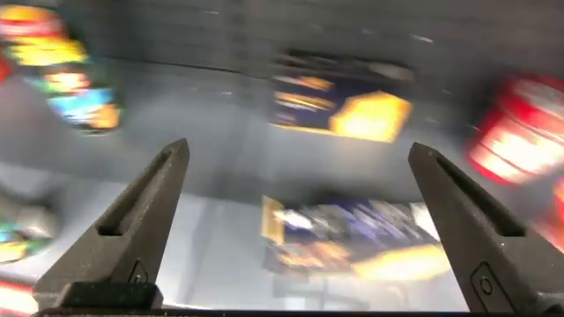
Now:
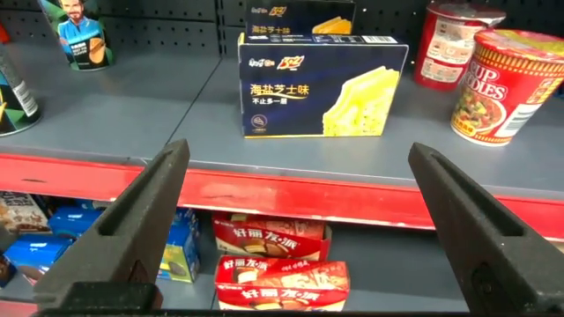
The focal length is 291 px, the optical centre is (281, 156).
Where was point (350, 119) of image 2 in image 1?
[391, 263]
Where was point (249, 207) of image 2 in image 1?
out of view
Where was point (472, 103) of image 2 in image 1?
hidden
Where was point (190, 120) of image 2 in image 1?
[215, 232]
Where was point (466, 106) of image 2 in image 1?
hidden
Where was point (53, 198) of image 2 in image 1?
hidden
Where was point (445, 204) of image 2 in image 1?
on the gripper
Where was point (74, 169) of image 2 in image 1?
hidden
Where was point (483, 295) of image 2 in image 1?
on the gripper
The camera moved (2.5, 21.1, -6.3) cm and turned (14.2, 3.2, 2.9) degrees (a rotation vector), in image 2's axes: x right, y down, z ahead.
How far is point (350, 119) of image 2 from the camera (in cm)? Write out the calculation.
In image 1: (391, 263)
Lens distortion: small
Without the rotation = (391, 263) rotated by (-14.2, -3.2, -2.9) degrees = (394, 345)
Disparity in y = 345 - 119 = 226 px
Pixels from centre = 345 - 156 = 189 px
Depth = (focal length · move down - pixels from centre · move ahead) / disparity = (291 · 21.1 - 189 · (-6.3)) / 226 = (6140.1 - (-1190.7)) / 226 = 7330.8 / 226 = 32.4 cm
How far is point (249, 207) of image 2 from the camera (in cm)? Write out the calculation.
In image 1: out of view, so can't triangulate
Depth ≈ 29.1 cm
